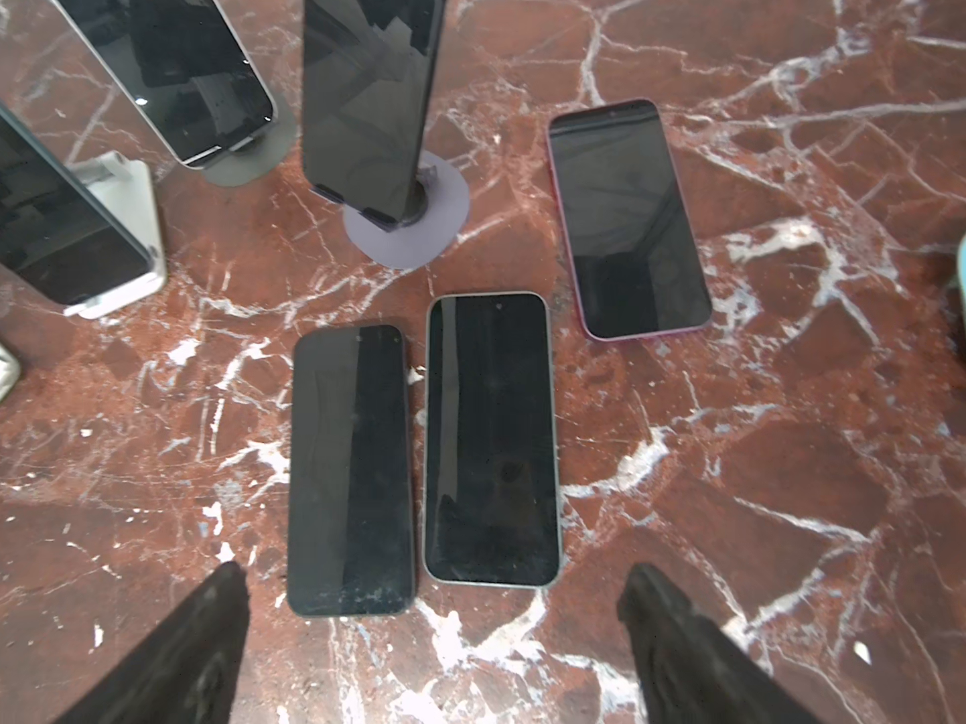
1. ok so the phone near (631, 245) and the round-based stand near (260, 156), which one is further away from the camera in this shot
The round-based stand
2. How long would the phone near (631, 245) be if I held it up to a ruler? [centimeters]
15 cm
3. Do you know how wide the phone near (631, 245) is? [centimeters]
7 cm
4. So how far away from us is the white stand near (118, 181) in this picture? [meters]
0.34 m
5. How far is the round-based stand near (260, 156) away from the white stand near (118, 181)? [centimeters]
11 cm
